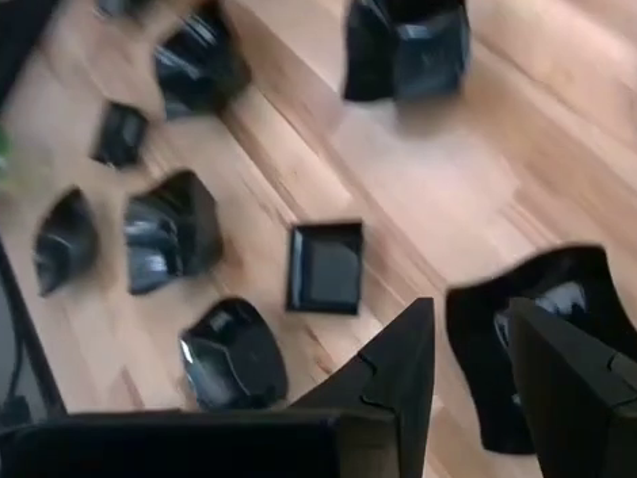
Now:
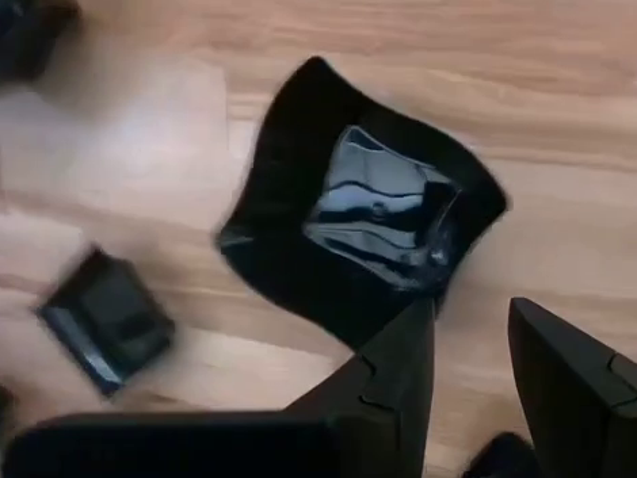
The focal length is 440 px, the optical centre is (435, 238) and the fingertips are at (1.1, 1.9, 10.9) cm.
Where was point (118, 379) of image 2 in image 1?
[298, 304]
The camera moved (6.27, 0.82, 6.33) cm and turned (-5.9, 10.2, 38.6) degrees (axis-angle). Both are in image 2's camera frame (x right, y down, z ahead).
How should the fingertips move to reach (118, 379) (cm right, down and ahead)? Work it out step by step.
In image 1: (298, 304)
Lens distortion: small
Without the rotation = (298, 304) rotated by (5.9, -10.2, -38.6) degrees = (278, 364)
Disparity in x = 278 - 118 = 160 px
Pixels from centre = 278 - 435 = -157 px
Depth = (focal length * move right - pixels from centre * move ahead) / disparity = (440 * 6.27 - (-157) * 6.33) / 160 = (2758.8 - (-993.81)) / 160 = 3752.61 / 160 = 23.5 cm
Right of the camera ≈ -17.2 cm
Down from the camera ≈ 7.6 cm
From the fingertips = (right, down, depth) - fingertips = (-17.2, 7.6, 23.5) - (1.1, 1.9, 10.9) = (-18.3, 5.7, 12.6) cm
Between the fingers? no
